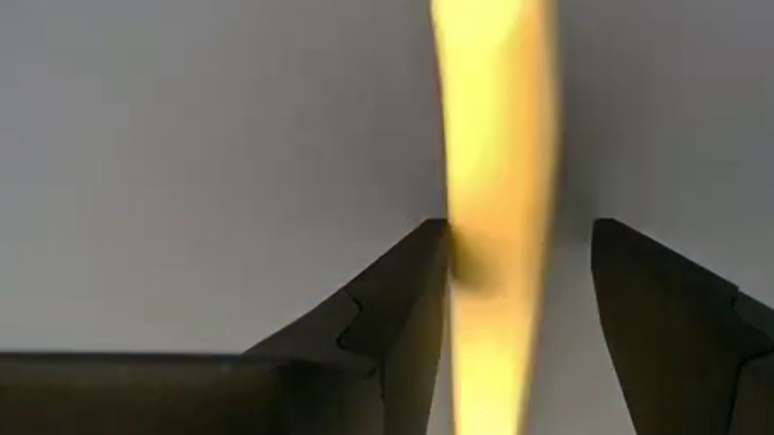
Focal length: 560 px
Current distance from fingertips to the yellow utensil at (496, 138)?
Around 2.5 cm
